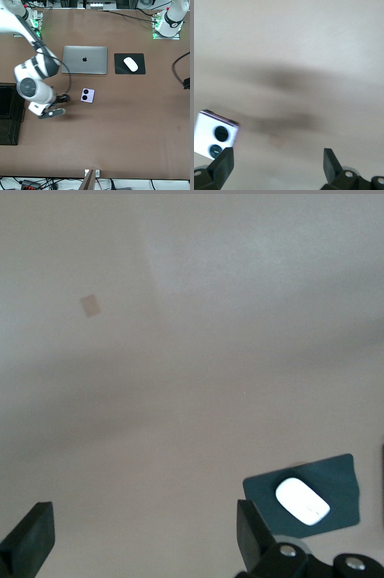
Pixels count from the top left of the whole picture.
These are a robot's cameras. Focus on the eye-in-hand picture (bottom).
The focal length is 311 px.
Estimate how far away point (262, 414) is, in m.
0.532
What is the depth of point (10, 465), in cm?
54.1
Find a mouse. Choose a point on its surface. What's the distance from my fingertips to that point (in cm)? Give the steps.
Where the fingertips would meet: pixel (147, 506), depth: about 16.4 cm
Mouse: pixel (302, 500), depth: about 55.3 cm
Forward = object depth - fingertip depth = 55.3 - 16.4 = 38.9 cm
Right of the fingertips: about 25.4 cm
Down from the fingertips: about 13.8 cm
Straight-line distance = sqrt(forward^2 + right^2 + down^2) = sqrt(38.9^2 + 25.4^2 + 13.8^2) = 48.5 cm
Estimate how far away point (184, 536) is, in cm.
59.3
